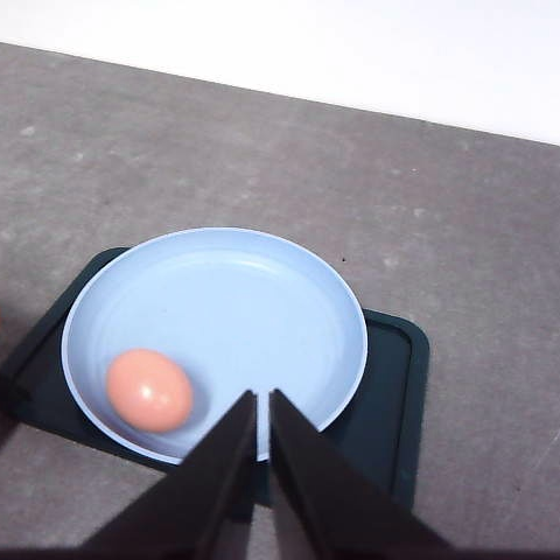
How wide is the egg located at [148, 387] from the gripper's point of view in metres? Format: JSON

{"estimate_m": 0.048}

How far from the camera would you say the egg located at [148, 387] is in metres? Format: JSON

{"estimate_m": 0.299}

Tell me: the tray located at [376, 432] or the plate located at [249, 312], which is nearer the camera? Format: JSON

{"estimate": "tray"}

